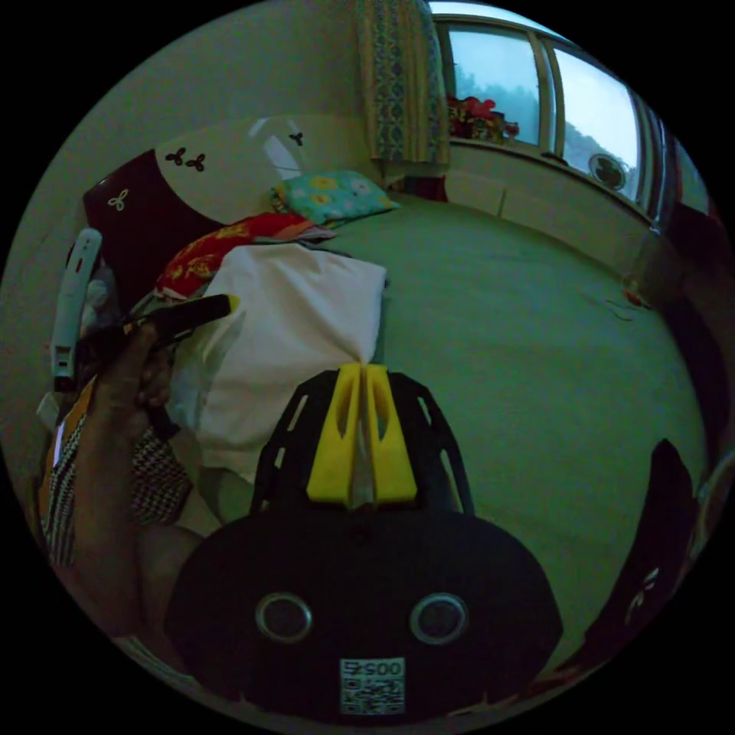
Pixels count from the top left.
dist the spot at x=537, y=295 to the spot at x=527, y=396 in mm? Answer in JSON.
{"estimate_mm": 386}
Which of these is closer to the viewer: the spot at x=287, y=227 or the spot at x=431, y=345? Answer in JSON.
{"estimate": "spot at x=431, y=345"}
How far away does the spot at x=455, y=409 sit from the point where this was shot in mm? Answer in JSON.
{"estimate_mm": 301}
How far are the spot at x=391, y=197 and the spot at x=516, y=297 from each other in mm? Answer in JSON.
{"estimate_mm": 1461}
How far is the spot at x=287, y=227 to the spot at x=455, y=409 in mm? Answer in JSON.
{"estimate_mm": 892}
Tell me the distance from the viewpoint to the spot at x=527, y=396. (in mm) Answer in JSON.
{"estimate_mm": 293}
